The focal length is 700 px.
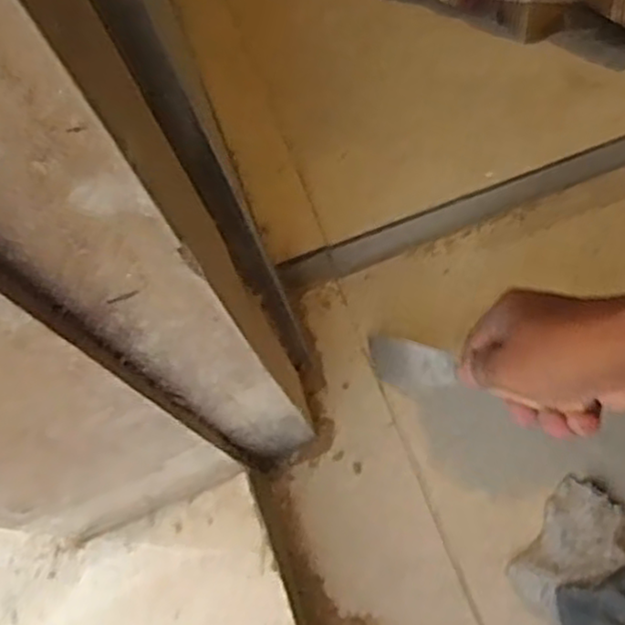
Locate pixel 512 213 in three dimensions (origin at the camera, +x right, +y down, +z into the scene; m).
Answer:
(0.163, -0.081, 0.540)

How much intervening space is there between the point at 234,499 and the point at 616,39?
451mm

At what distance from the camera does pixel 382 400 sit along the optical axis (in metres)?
0.509

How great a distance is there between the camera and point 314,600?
0.477 metres

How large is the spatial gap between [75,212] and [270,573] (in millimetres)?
305

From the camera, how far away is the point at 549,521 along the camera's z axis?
1.503 feet

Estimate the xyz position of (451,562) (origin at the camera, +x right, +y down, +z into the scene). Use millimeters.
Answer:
(93, 157, 466)

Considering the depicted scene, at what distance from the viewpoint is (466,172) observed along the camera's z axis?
0.501 meters

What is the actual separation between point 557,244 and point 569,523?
0.676 feet

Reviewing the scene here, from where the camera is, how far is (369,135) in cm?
52.1

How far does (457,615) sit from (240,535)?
145mm

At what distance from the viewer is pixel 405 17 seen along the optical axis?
561mm

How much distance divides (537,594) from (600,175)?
1.024ft

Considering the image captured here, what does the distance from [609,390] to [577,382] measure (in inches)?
0.68

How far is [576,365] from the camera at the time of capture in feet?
1.124

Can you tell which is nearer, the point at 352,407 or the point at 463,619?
the point at 463,619

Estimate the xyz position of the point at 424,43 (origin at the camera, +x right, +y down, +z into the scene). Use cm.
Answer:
(9.3, -22.4, 54.6)

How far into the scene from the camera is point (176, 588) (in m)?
0.440

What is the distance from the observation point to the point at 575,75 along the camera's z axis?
1.708 ft
